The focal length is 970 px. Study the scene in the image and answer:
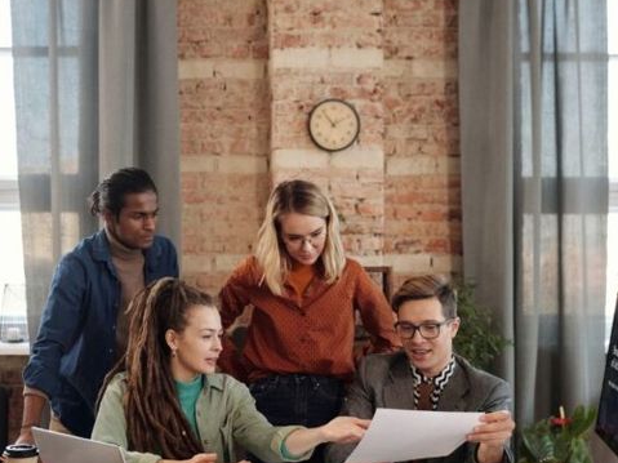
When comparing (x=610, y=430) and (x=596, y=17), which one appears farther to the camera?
(x=596, y=17)

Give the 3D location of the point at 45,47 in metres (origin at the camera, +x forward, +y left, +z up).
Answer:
(4.46, 1.20, 0.84)

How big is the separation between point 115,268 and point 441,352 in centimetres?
120

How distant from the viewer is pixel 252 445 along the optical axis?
2.41 meters

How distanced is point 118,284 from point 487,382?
1287mm

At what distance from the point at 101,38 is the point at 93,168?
585 mm

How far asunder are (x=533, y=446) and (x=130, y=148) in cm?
242

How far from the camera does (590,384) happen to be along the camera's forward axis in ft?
14.7

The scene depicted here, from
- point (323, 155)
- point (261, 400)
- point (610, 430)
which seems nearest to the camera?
point (610, 430)

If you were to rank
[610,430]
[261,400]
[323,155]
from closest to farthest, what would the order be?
1. [610,430]
2. [261,400]
3. [323,155]

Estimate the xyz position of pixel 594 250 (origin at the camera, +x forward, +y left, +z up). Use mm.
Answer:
(4538, -1341, -91)

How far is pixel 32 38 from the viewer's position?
14.6 ft

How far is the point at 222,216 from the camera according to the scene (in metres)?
4.64

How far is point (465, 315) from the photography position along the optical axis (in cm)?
424

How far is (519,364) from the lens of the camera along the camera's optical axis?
4436mm

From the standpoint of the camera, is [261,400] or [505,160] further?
[505,160]

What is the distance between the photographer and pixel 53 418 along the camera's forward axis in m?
3.30

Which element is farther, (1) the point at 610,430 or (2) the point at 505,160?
(2) the point at 505,160

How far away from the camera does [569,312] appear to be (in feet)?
14.7

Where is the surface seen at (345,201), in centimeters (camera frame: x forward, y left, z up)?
(437, -16, 13)

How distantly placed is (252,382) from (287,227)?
0.52 meters

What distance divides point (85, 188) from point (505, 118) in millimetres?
1946

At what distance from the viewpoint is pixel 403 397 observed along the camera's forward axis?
2531 mm
